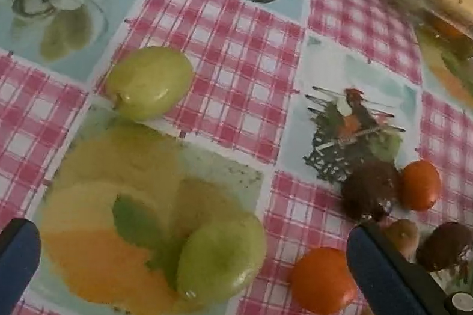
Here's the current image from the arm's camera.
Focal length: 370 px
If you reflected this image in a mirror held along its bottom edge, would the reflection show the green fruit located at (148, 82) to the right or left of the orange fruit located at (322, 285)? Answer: left
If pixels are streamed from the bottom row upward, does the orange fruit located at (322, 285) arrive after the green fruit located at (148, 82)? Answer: no
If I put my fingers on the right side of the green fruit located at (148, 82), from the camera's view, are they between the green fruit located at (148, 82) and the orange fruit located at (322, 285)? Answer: yes
